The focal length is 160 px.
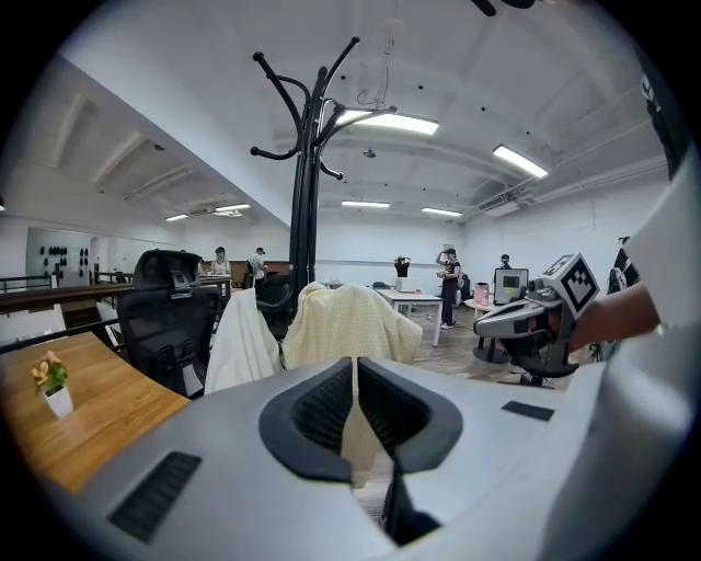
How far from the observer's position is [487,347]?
2.017 m

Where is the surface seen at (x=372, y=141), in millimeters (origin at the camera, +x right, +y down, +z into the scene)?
(371, -2458, 2411)

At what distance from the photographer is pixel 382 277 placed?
213.33 inches

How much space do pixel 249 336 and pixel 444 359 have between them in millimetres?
2338

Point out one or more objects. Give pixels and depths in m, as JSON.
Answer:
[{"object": "white garment", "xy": [241, 340], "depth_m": 0.197}, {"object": "pale yellow garment", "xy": [351, 323], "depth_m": 0.282}, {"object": "black coat rack", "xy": [307, 164], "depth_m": 0.293}]

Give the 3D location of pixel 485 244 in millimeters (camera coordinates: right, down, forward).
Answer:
(4150, -1101, 4249)

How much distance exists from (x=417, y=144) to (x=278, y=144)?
8.156 ft

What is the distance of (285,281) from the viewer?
216.3 cm

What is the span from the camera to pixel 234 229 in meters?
4.898

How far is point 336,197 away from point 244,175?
2965 mm

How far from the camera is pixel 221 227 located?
4773 millimetres

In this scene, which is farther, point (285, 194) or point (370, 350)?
point (285, 194)

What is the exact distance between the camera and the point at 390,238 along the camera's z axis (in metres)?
5.283

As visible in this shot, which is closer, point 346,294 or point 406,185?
point 346,294

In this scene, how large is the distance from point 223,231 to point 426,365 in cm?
675.7

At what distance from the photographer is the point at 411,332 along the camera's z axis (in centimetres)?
29.1

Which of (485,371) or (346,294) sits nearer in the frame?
(346,294)

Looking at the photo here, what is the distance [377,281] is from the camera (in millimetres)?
5425
